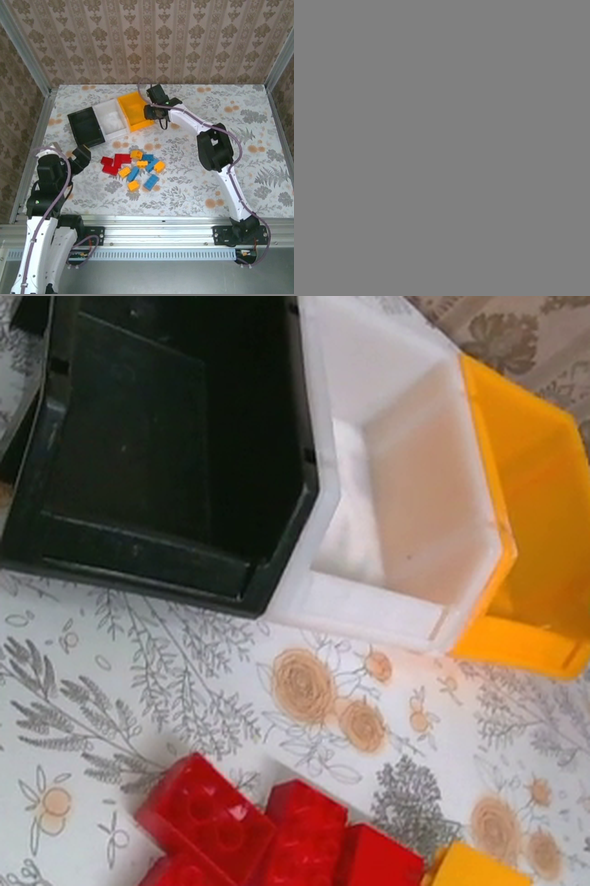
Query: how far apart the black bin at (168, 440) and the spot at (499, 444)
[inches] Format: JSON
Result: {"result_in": 9.4}
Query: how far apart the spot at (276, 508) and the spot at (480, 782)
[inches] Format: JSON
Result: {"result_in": 8.2}
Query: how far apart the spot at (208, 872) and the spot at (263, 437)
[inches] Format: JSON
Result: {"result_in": 7.8}
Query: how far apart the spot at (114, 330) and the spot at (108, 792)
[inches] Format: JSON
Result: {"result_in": 9.6}
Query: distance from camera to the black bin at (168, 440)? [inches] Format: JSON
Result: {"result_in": 14.8}
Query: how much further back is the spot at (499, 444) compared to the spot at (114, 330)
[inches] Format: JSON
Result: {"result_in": 4.3}
